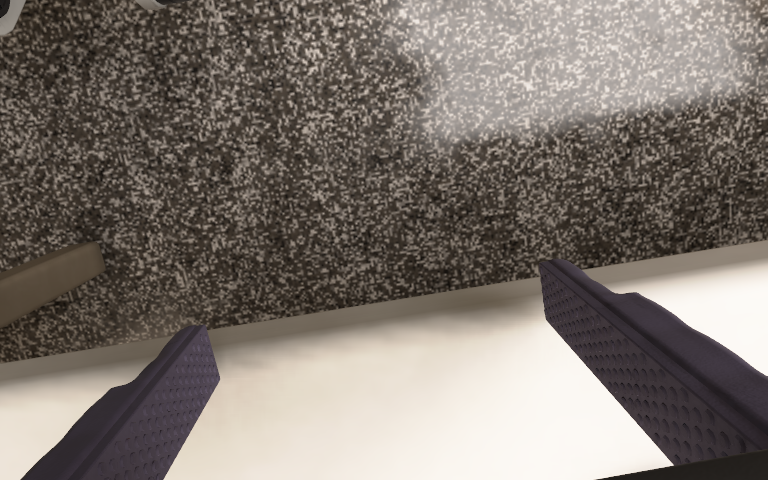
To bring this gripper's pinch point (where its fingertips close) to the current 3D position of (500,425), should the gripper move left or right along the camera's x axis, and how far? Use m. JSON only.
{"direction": "right", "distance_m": 0.052}

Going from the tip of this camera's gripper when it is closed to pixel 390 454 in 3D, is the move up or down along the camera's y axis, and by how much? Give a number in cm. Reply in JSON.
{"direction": "down", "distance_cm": 6.1}

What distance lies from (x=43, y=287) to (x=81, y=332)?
242mm

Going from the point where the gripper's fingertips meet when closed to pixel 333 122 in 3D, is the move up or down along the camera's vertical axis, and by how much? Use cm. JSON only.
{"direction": "up", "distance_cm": 23.5}

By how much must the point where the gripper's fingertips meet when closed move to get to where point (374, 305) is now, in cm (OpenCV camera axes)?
(-0.2, -0.1, 4.1)

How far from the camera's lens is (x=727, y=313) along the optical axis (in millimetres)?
217

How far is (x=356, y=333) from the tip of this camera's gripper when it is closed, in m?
0.020

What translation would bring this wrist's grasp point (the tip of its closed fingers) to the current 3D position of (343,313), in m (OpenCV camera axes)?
(-0.016, 0.002, 0.037)

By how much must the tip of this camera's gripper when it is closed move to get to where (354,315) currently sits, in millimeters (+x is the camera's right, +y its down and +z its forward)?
(-11, 2, 32)

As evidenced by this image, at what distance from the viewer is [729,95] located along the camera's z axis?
0.920 metres

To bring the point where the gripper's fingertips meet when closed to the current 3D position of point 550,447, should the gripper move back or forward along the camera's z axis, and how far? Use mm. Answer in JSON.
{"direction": "forward", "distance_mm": 23}

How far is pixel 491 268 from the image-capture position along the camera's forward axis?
0.981 meters

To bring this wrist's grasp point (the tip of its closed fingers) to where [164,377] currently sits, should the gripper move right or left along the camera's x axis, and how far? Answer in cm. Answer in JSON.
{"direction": "left", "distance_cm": 6.4}

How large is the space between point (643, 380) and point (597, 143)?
35.05 inches

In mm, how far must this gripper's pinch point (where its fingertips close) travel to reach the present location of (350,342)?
22

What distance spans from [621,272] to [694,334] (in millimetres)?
114

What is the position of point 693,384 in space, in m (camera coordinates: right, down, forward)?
(0.063, 0.029, 0.108)

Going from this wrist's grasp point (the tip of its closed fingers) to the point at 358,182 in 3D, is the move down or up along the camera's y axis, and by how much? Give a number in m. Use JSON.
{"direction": "up", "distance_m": 0.134}

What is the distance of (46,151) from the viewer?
924mm

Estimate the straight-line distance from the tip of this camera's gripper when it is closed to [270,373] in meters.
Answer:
0.052
